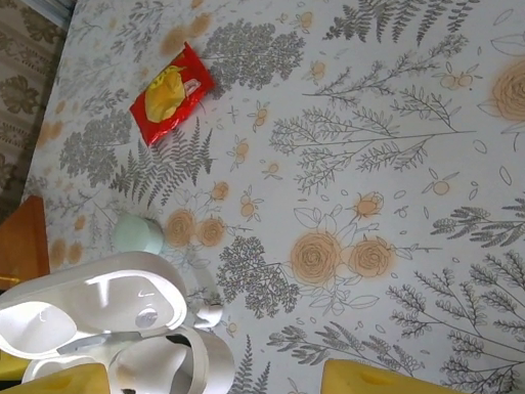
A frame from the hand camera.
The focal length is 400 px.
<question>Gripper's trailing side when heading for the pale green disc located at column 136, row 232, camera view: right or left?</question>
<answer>Right.</answer>
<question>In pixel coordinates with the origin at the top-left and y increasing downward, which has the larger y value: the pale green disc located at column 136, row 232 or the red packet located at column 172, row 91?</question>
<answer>The pale green disc.</answer>
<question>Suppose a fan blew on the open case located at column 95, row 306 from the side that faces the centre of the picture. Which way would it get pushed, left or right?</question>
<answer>Left.</answer>
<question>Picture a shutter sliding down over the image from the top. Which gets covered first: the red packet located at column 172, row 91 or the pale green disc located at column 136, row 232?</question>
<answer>The red packet.</answer>
